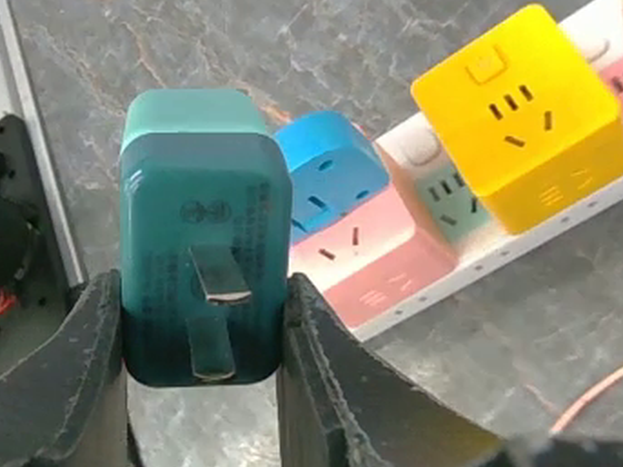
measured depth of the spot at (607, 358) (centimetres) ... 35.1
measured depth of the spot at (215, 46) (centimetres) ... 48.7
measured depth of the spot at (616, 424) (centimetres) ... 34.3
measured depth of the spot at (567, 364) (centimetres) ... 35.7
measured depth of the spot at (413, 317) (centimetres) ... 39.1
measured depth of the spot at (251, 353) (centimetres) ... 10.3
